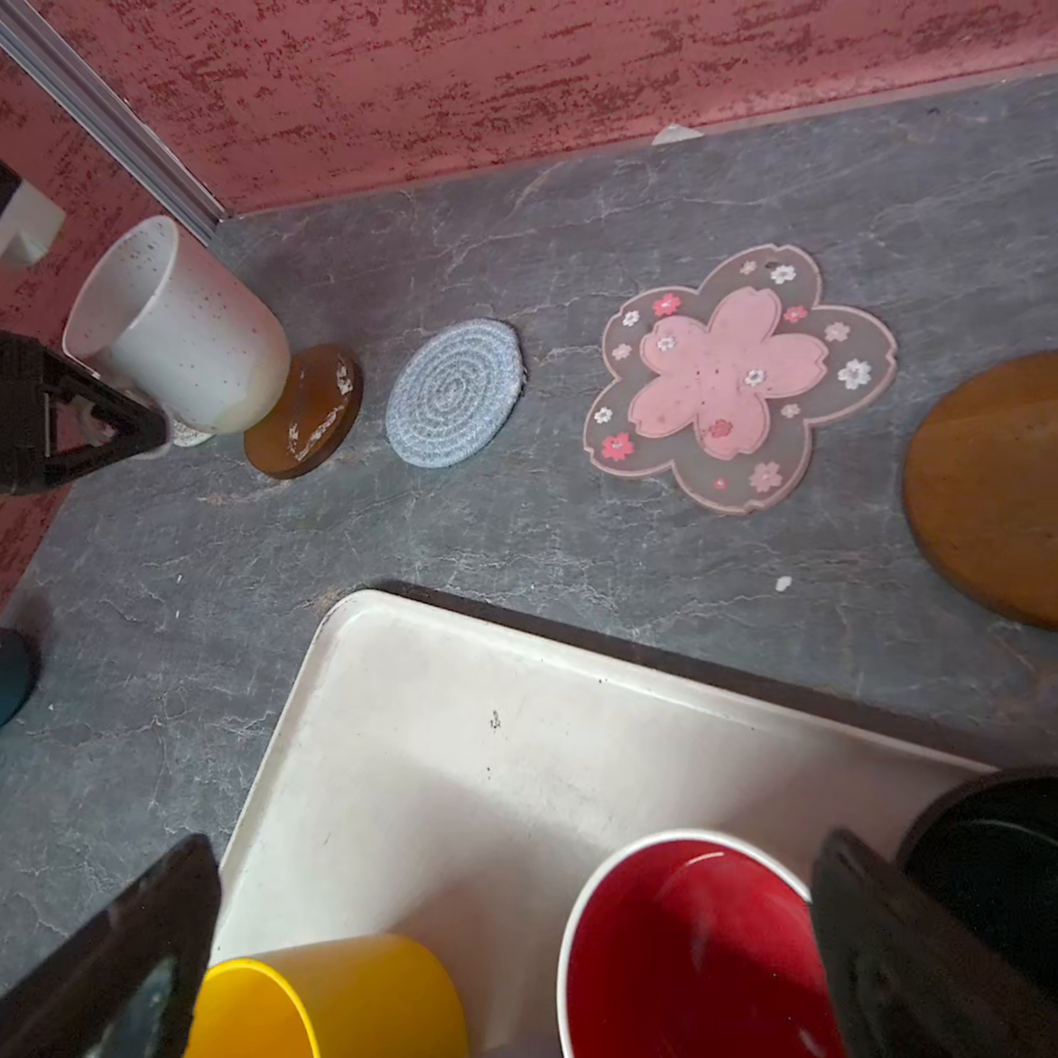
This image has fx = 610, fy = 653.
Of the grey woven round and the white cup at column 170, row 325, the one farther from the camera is the grey woven round.
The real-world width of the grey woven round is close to 10.9 centimeters.
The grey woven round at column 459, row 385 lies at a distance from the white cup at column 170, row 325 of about 17.1 centimeters.
